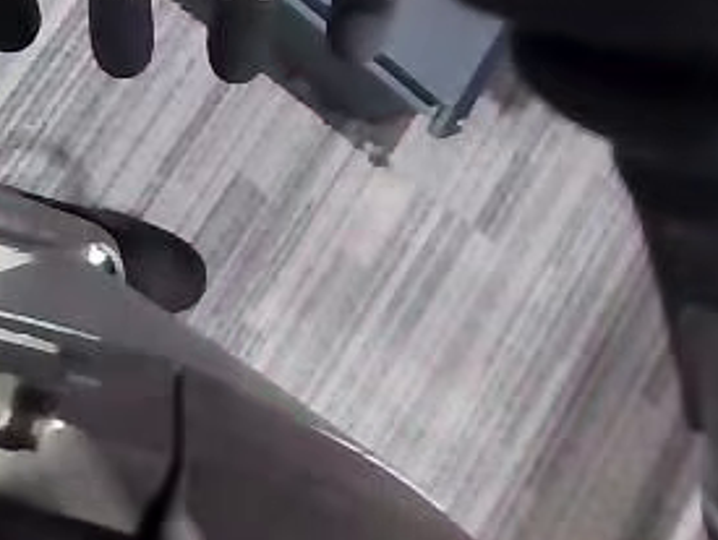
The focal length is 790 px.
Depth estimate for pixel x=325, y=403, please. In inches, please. 25.6
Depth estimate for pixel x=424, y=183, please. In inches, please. 26.9
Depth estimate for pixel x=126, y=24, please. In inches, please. 6.3
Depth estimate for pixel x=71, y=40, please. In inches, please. 21.6
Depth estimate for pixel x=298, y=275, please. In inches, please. 25.0
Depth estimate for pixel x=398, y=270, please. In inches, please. 26.6
